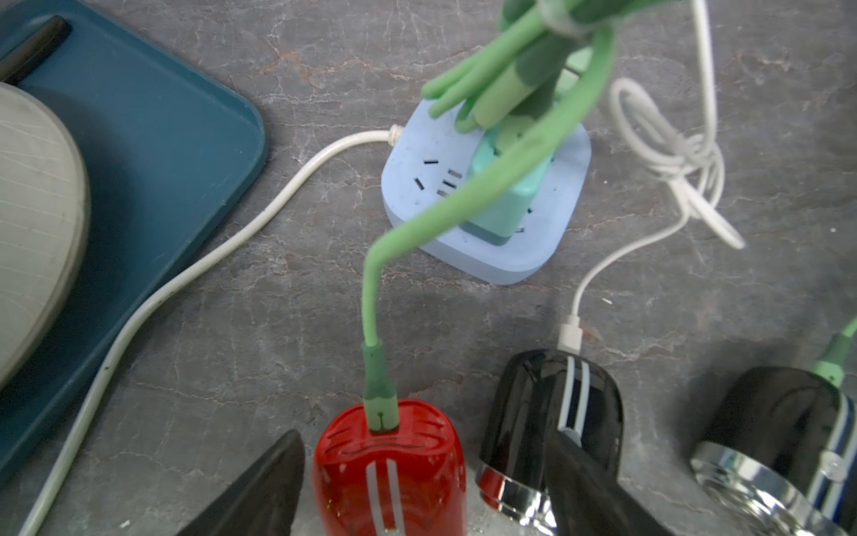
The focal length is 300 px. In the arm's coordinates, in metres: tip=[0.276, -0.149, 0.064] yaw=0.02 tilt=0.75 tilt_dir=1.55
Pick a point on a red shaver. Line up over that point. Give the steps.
Red shaver: at (388, 481)
Where the gripper would land: (425, 436)
Error right in the picture: about -0.012 m
Error up in the picture: about -0.013 m
Picture right, in the arm's axes = (cos(yaw), sin(yaw)) = (cos(0.02), sin(0.02)) = (1.000, 0.020)
Picture up, in the arm's axes = (-sin(yaw), cos(yaw)) = (-0.020, 1.000)
Move = error right * picture right + error up * picture up = -0.012 * (1.000, 0.020) + (-0.013) * (-0.020, 1.000) = (-0.012, -0.013) m
New position = tip + move = (0.276, -0.149) + (-0.012, -0.013) = (0.264, -0.162) m
Length of the move = sqrt((-0.012)^2 + (-0.013)^2) = 0.018 m
Lined up before the move (within 0.02 m)? 0.018 < 0.02, so yes
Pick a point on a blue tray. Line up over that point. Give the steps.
Blue tray: at (168, 135)
Where the gripper would land: (425, 436)
Error right in the picture: about -0.162 m
Error up in the picture: about 0.153 m
Picture right, in the arm's axes = (cos(yaw), sin(yaw)) = (cos(0.02), sin(0.02)) = (1.000, 0.020)
Picture up, in the arm's axes = (-sin(yaw), cos(yaw)) = (-0.020, 1.000)
Move = error right * picture right + error up * picture up = -0.162 * (1.000, 0.020) + 0.153 * (-0.020, 1.000) = (-0.165, 0.150) m
New position = tip + move = (0.276, -0.149) + (-0.165, 0.150) = (0.111, 0.001) m
Length of the move = sqrt((-0.165)^2 + 0.150^2) = 0.223 m
Lined up before the move (within 0.02 m)? 0.223 >= 0.02, so no
